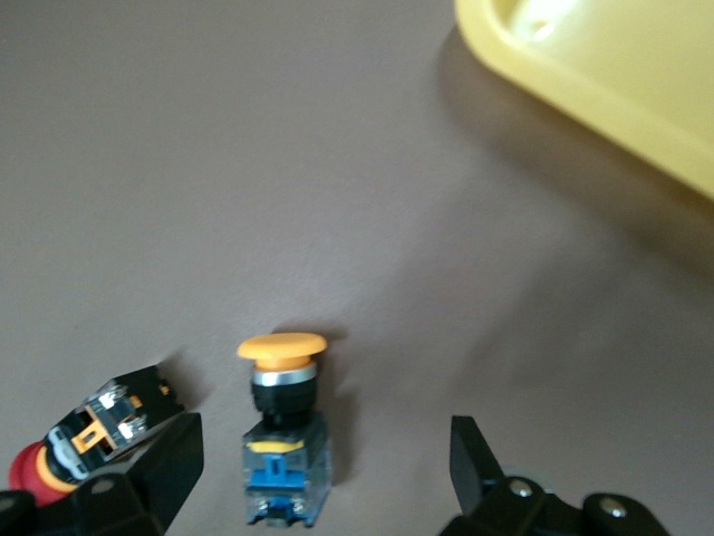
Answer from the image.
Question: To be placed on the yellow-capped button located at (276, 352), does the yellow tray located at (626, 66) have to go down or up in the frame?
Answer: down

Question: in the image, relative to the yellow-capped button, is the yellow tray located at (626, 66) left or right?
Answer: right

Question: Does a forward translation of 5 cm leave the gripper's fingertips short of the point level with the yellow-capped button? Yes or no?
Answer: no

